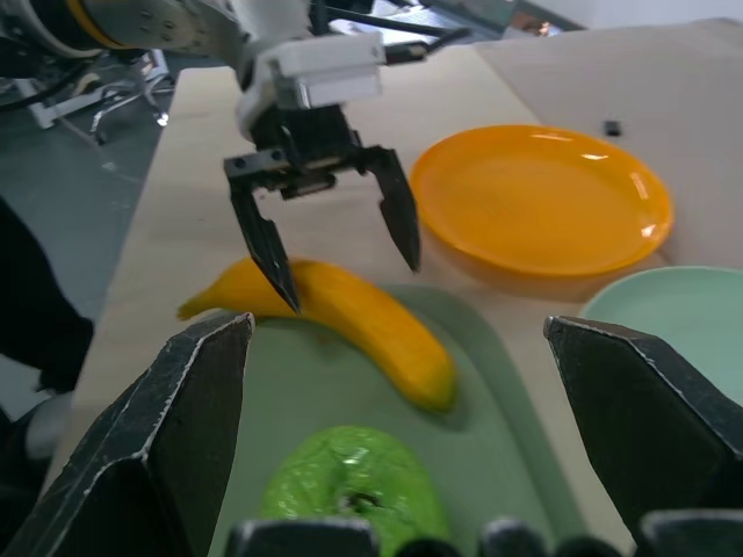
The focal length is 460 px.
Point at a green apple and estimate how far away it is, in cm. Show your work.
Pixel: (354, 472)
Edges: (284, 462), (444, 514)
Span in the image = √((444 − 284)² + (514 − 462)²) = 168 px
Real span ≈ 6.2 cm
Depth = focal length × real span / span in the image = 460 × 6.2 / 168 = 17.0 cm
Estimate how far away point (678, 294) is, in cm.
28.2
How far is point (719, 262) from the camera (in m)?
0.320
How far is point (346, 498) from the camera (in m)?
0.159
